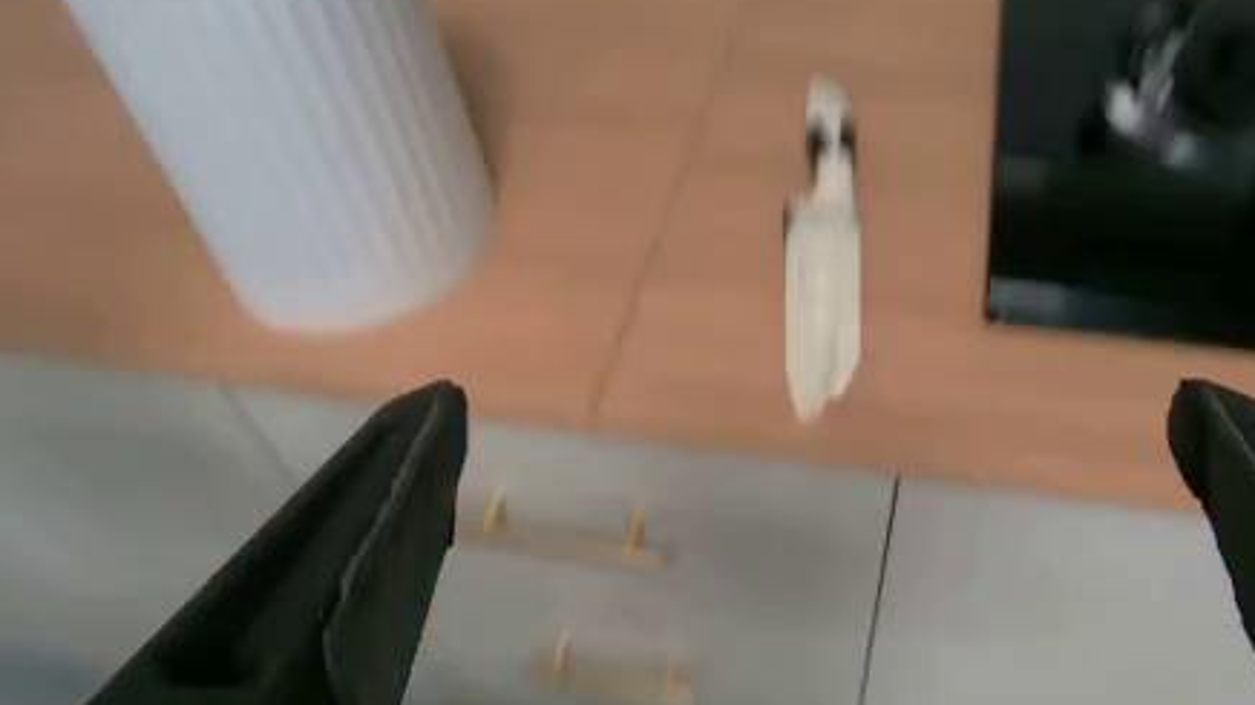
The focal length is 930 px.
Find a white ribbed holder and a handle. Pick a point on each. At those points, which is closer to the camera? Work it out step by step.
White ribbed holder: at (272, 53), depth ≈ 39.6 cm
Handle: at (628, 553), depth ≈ 63.3 cm
Compare the depths: 39.6 < 63.3
Closer to the camera: white ribbed holder
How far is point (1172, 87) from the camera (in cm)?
59.3
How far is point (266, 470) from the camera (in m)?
0.619
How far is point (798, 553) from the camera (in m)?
0.590
